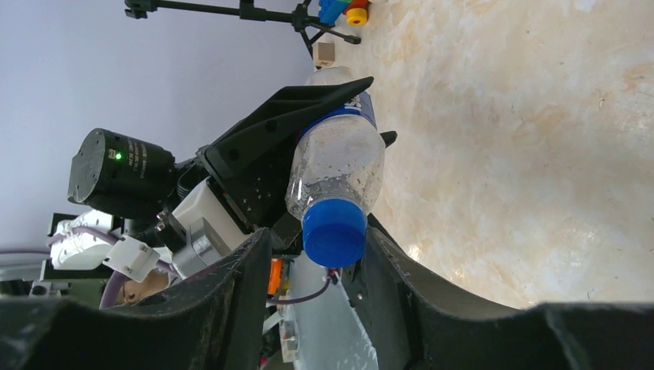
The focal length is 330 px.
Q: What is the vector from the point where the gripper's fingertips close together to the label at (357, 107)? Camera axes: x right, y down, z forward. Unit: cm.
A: [2.5, -7.5, 7.8]
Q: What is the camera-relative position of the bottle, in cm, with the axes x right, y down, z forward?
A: [0.5, -0.9, 17.8]
